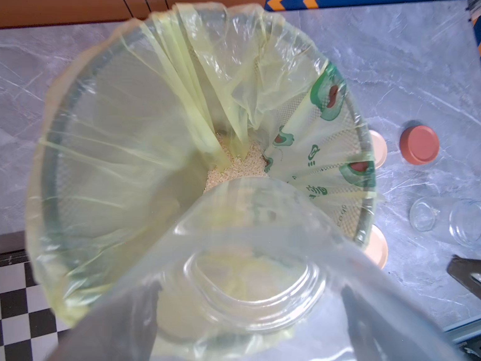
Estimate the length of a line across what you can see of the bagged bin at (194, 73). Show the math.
Actual size ~ 23.1 cm
Edges: (28, 189), (352, 104)
Apparent size = sqrt((352 - 28)**2 + (189 - 104)**2) = 335 px
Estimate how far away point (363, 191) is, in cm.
16.7
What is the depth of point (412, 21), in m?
0.507
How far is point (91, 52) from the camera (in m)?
0.142
